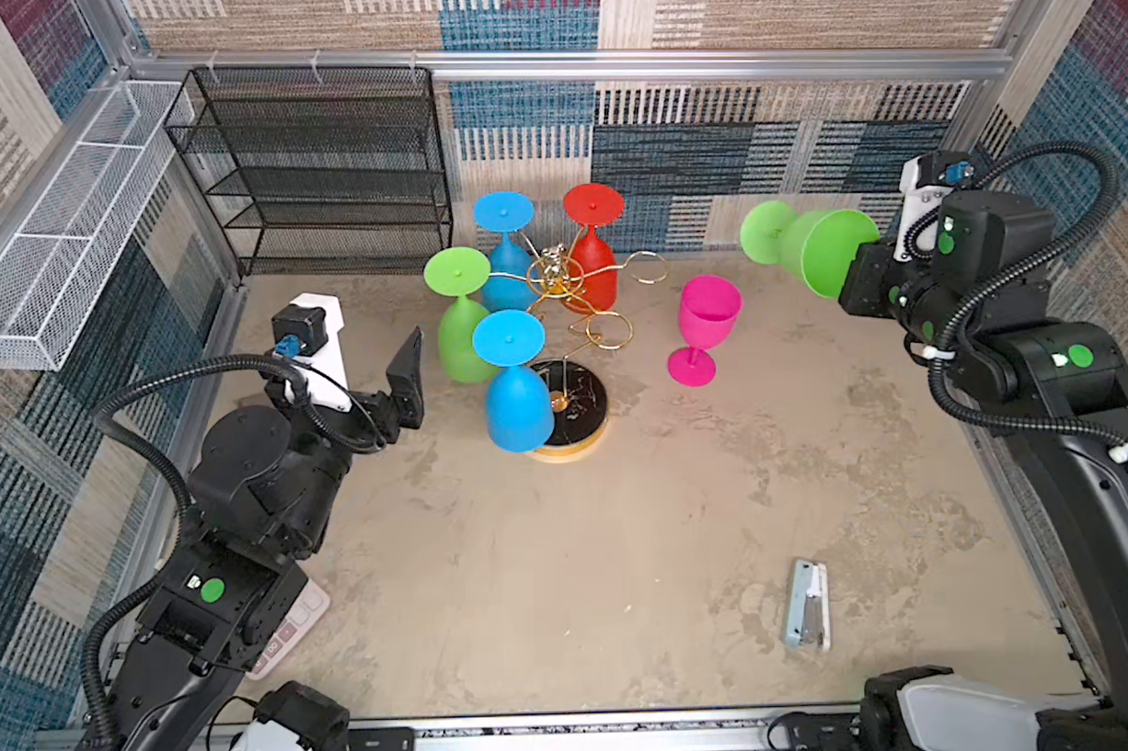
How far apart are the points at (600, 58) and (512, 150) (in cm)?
20.0
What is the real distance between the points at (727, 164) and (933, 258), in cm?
65.2
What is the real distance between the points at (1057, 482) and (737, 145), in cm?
77.0
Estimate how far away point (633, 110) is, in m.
1.053
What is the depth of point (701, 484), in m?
0.948
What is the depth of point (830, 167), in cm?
114.1
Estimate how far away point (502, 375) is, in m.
0.779
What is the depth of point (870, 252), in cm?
59.6
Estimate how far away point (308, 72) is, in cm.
93.1
